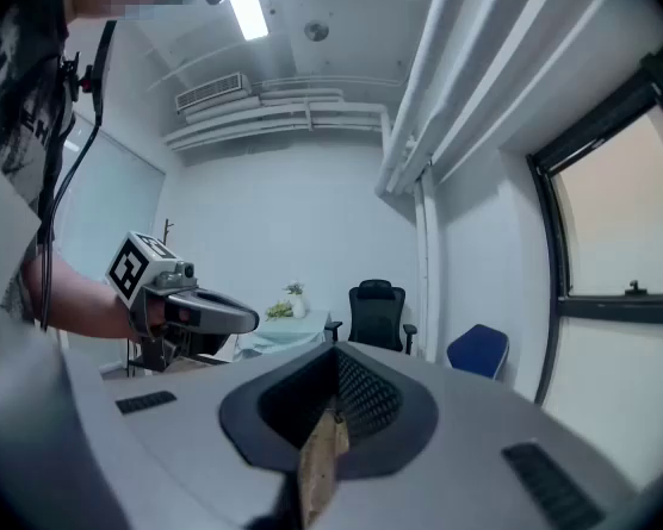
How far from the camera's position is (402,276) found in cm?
180.5

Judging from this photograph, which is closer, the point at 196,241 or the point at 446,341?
the point at 446,341

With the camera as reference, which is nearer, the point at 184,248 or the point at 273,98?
the point at 273,98

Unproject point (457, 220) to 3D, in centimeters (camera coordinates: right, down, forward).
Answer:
(100.3, -34.5, 123.5)

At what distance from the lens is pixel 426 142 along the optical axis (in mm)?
990

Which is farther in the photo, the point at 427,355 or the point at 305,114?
the point at 305,114

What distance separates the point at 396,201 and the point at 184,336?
205.7cm

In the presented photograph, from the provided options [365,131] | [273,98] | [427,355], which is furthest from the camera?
[365,131]

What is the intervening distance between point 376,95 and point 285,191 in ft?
5.74

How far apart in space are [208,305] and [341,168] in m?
2.10

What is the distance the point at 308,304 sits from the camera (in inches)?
71.82

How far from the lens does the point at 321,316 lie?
1.58 meters

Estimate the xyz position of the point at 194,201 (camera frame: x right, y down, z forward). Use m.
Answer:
(-1.826, -0.827, 1.986)

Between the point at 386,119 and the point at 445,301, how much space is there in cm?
179.3

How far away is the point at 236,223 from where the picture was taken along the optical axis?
1929 mm

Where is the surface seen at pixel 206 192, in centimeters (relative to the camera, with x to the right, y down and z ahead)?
(-164.2, -94.2, 198.6)

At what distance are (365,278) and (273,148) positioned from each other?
6.407ft

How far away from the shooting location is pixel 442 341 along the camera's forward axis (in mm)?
1406

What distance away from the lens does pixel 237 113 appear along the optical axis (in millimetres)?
1471

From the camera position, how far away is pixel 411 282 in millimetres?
1796

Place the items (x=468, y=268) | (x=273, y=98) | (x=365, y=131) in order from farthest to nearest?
(x=365, y=131)
(x=273, y=98)
(x=468, y=268)

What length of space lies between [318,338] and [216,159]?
261.9cm

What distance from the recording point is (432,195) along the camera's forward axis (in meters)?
1.29
